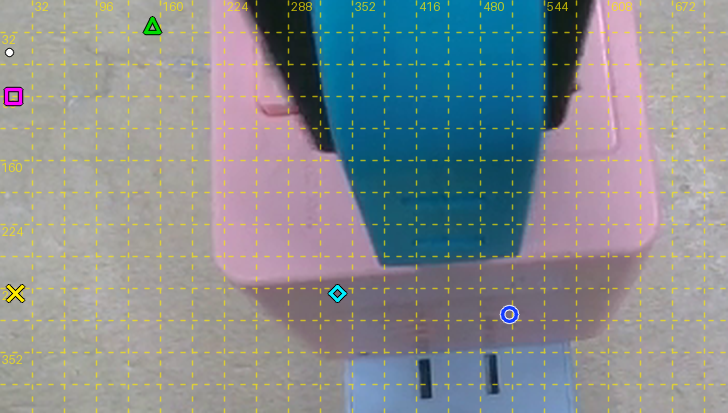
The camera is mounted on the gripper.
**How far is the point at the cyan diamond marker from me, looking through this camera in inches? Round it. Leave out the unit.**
5

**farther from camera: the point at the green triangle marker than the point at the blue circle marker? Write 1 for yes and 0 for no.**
1

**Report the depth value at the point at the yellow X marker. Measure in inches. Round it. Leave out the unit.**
8

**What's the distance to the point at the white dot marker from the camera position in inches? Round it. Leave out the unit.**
9

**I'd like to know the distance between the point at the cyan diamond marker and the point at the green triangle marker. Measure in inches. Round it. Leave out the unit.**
5

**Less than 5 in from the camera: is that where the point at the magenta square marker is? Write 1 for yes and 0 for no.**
0

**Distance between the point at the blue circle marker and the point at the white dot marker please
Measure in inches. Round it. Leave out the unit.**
6

